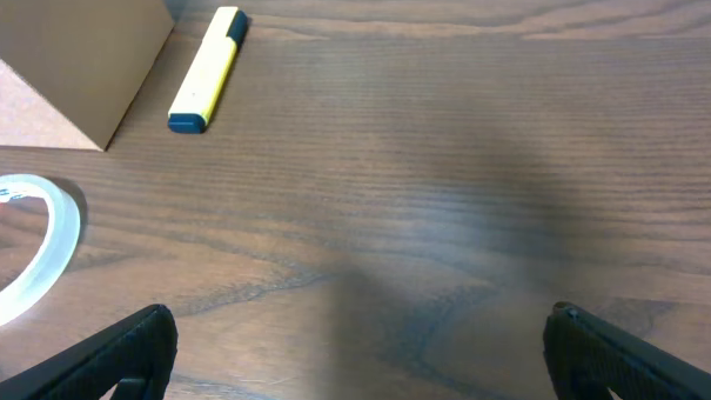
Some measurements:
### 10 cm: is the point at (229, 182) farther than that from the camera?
yes

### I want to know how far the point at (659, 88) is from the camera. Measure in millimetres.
Maybe 231 mm.

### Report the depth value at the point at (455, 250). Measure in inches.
It's about 8 in away.

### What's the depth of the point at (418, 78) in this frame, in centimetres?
Roughly 26 cm.

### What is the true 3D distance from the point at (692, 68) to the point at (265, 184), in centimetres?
They're about 28 cm apart.

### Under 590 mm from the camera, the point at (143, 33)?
yes

